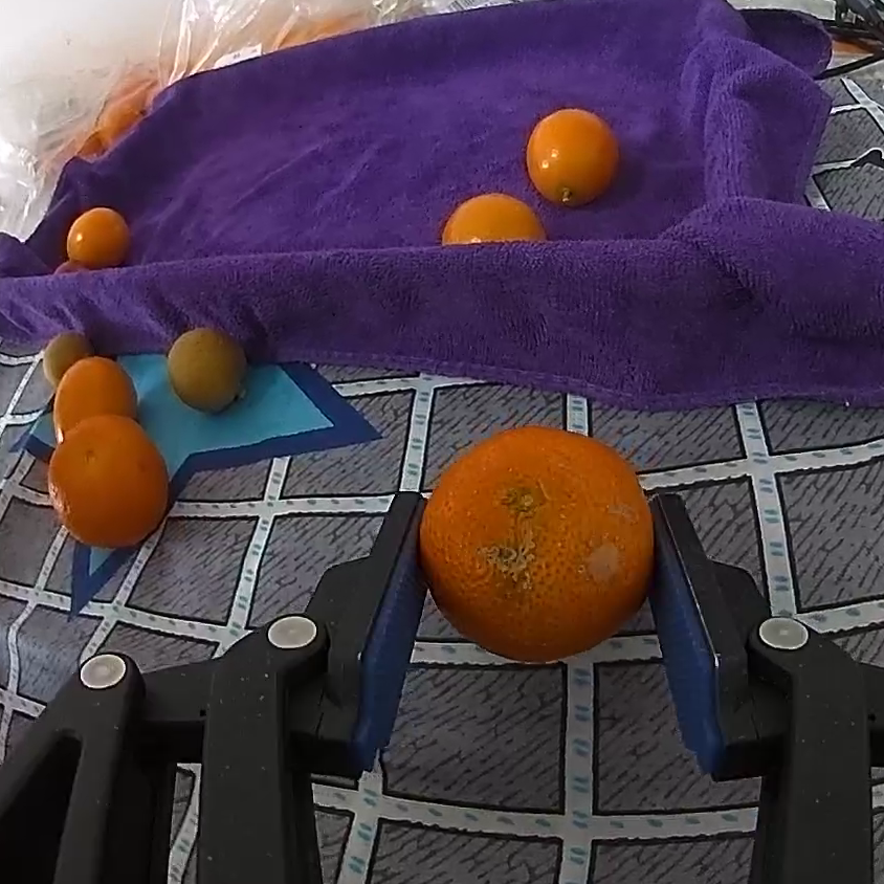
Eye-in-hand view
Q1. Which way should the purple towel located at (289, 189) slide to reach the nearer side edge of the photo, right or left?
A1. left

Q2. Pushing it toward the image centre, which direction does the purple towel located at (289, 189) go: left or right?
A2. right

